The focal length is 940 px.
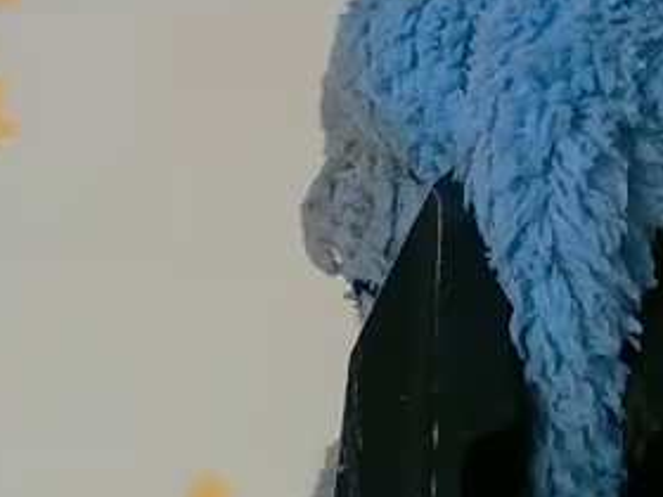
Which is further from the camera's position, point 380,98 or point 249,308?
point 249,308

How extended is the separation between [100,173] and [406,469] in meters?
0.200

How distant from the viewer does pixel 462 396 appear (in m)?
0.086

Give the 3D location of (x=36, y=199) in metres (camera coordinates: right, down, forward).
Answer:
(-0.081, -0.015, 0.275)

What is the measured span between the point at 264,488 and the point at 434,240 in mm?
121

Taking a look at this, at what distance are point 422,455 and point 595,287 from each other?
0.075 feet

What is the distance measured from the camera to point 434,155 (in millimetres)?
115

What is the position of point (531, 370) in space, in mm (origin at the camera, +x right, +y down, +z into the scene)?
(19, 11, 89)

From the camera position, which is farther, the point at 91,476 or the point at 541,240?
the point at 91,476

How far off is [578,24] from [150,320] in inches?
6.41

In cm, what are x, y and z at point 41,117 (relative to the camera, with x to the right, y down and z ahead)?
(-8.5, -4.0, 28.7)

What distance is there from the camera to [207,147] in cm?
25.0

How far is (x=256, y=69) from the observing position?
25.1 centimetres

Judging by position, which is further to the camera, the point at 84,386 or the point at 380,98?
the point at 84,386

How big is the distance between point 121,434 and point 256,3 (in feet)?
0.386

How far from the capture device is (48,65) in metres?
0.295

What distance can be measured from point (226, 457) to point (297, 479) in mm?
19

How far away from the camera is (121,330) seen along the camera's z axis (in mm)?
242

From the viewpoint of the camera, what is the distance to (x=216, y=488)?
8.40 inches

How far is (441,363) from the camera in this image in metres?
0.088

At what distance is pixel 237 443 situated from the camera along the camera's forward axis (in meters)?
0.214
